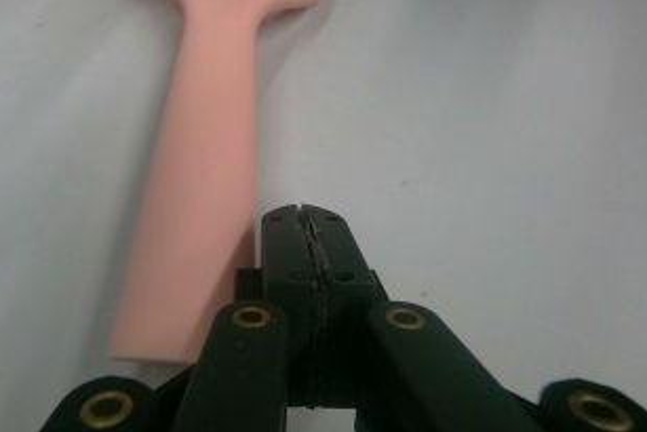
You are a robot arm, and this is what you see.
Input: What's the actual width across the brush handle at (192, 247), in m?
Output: 0.023 meters.
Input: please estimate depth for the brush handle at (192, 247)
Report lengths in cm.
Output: 9.4 centimeters.
